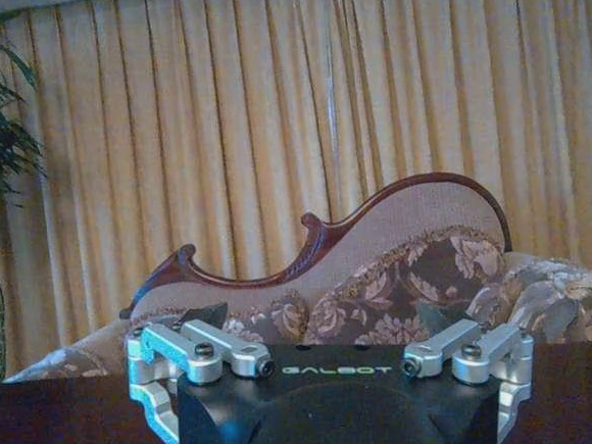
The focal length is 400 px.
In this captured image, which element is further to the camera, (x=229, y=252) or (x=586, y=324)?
(x=229, y=252)

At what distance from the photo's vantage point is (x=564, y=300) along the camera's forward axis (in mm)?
823

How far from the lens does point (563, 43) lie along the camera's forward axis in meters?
2.041

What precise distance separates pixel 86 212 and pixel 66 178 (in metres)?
0.238

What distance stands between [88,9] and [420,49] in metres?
1.915

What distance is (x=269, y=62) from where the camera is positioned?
2204 mm

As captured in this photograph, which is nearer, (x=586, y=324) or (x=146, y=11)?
(x=586, y=324)

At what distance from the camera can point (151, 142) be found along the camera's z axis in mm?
2312

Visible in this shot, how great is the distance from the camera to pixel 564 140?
2.023 m

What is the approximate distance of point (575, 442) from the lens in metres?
0.315

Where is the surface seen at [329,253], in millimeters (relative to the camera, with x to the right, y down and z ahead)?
(142, 135, 1700)

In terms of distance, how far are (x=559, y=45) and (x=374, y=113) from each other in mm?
1019

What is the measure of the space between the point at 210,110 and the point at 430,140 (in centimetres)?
123.0

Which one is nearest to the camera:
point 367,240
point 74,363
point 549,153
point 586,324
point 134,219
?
point 586,324

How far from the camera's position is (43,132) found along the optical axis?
2.378 m

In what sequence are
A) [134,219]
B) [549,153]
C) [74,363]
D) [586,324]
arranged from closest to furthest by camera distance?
[586,324] < [74,363] < [549,153] < [134,219]

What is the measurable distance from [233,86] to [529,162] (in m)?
1.668

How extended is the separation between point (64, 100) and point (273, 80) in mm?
1247

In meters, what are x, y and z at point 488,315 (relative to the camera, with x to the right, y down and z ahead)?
(0.496, 0.242, 1.016)

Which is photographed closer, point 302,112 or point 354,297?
point 354,297

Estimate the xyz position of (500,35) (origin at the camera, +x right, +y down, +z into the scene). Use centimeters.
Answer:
(109.1, -99.7, 208.1)

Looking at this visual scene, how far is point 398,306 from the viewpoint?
137.1 cm

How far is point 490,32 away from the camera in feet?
6.847
